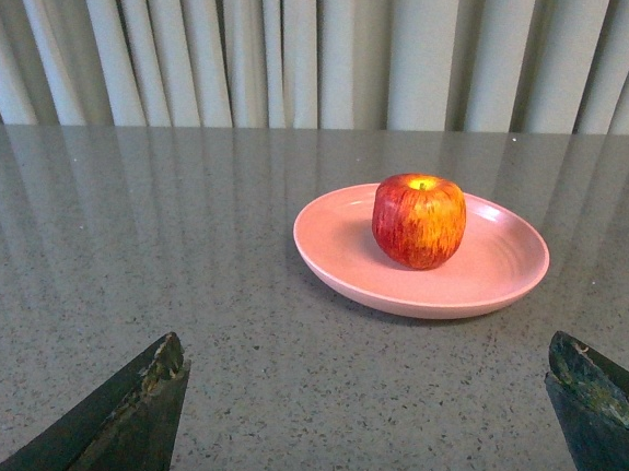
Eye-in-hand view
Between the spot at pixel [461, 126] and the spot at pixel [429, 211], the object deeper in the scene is the spot at pixel [461, 126].
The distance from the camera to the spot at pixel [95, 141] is 64.7 centimetres.
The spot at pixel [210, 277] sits 32.9 centimetres from the camera.
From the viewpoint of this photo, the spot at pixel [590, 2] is 61.7 centimetres away.
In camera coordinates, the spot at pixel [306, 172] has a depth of 54.7 centimetres.
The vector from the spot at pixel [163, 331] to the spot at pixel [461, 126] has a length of 65.5 centimetres.
